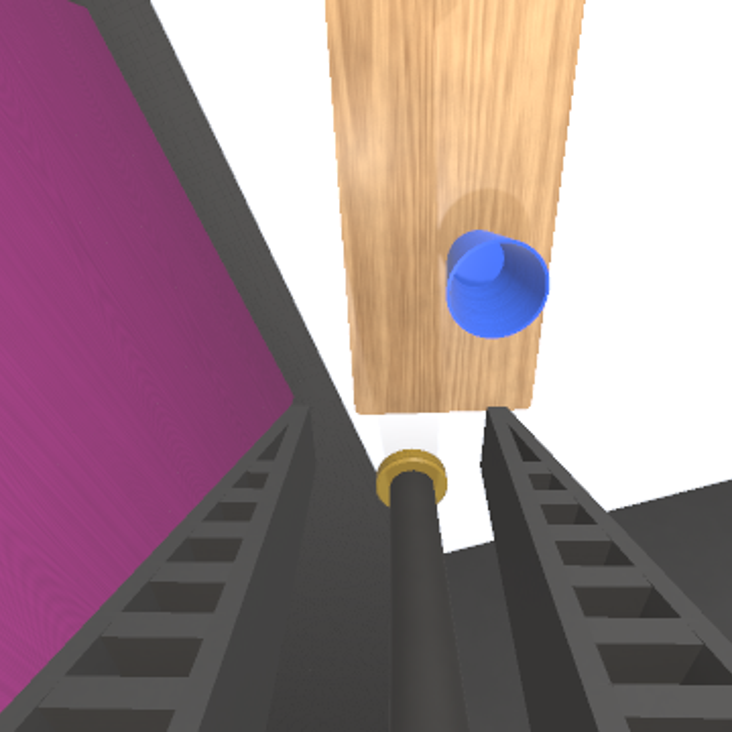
How far is it from the fingertips to the cup located at 495,283, in millimetres?
387 millimeters
In this image, is the spot at pixel 324,192 less than 600 millimeters from the tips of the fingers?
Yes
In the direction the fingers point, how far is the spot at pixel 413,125 ahead of the jaws, in millimetres?
377 millimeters
what's the side-to-side gap from the fingers to the spot at pixel 306,228
I need it in millimetres.
Left by 88 millimeters
